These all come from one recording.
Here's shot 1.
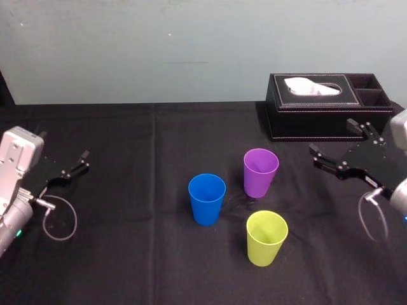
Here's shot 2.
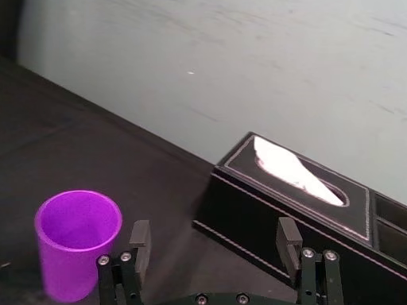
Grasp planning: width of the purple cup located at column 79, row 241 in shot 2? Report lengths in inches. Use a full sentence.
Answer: The physical width of the purple cup located at column 79, row 241 in shot 2 comes out to 2.3 in.
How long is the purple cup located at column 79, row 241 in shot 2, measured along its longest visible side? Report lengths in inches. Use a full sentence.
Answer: The length of the purple cup located at column 79, row 241 in shot 2 is about 3.6 in.
